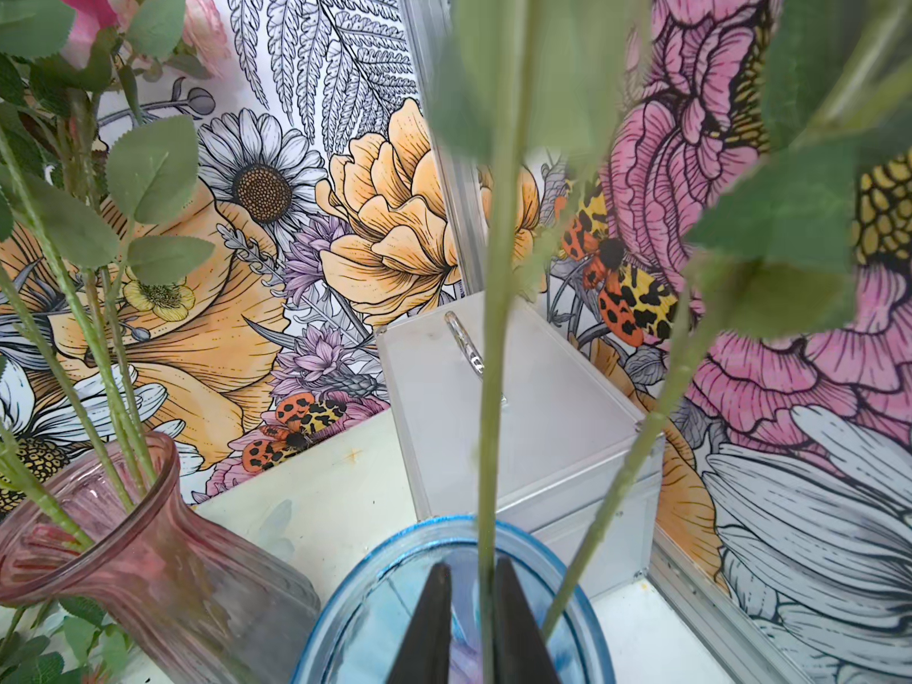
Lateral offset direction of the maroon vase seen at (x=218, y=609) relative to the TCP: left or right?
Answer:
left
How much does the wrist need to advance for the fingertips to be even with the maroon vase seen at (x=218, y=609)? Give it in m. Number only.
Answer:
0.10
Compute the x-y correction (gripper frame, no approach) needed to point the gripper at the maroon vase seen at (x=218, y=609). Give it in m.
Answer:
left 0.17; down 0.17
